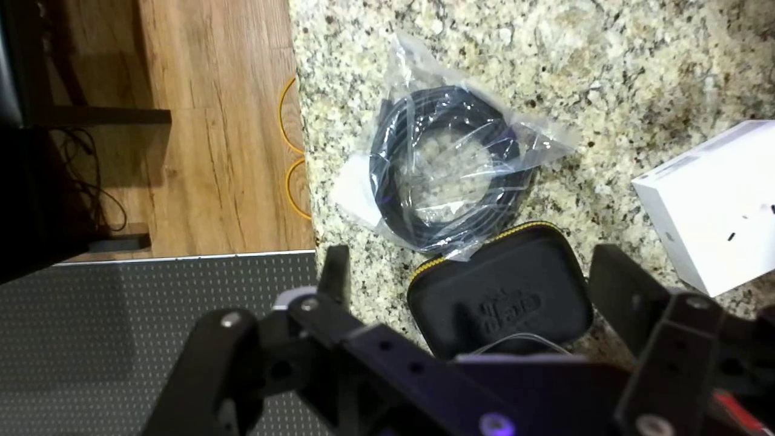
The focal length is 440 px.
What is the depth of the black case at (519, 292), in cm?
34.5
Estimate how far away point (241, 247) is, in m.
1.376
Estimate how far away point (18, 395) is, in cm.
149.4
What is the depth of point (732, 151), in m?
0.325
